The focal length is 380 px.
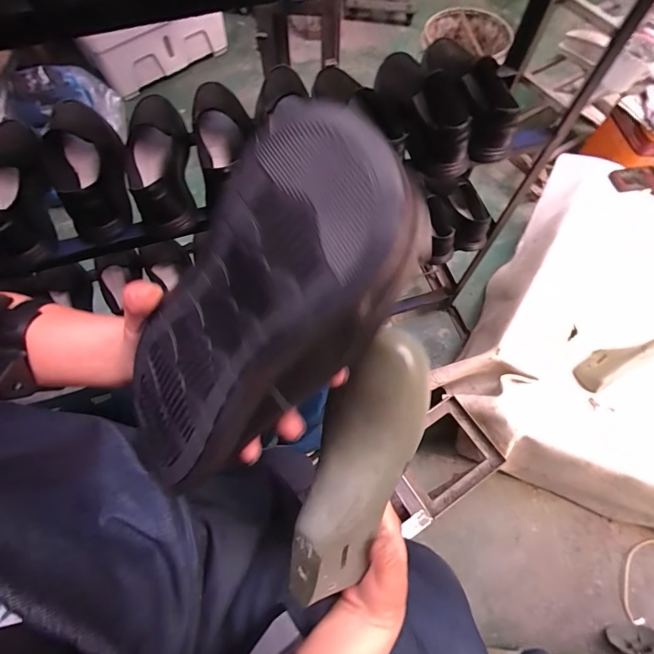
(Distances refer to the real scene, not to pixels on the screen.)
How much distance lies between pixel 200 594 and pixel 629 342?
114.2 cm

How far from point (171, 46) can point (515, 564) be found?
7.328 feet

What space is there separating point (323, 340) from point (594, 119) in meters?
1.799

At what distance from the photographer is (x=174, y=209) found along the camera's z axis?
550mm

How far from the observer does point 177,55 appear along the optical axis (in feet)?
5.452

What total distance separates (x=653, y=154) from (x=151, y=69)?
1.905 meters

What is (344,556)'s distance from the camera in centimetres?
32.3

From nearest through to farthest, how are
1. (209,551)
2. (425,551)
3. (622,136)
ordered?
(209,551) < (425,551) < (622,136)

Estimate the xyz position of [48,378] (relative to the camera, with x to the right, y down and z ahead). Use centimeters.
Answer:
(-24.7, 4.6, 33.9)

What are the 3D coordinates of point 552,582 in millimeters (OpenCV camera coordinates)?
(598, 679, 1015)

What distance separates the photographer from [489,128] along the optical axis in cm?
60.3

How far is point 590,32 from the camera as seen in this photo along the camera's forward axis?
4.141 ft

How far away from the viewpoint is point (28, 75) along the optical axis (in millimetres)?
1377

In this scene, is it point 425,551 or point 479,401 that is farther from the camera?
point 479,401

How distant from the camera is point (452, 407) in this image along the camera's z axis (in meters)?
0.922

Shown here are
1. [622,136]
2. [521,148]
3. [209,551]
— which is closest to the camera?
[209,551]

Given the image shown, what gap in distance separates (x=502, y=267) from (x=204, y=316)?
49.63 inches

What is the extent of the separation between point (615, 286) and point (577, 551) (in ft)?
2.399

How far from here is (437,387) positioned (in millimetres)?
1015

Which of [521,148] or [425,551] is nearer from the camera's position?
[425,551]

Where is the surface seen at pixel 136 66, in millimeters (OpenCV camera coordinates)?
(-772, -1057, 1547)

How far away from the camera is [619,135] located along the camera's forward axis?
127.8 cm

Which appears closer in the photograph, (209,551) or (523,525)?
(209,551)
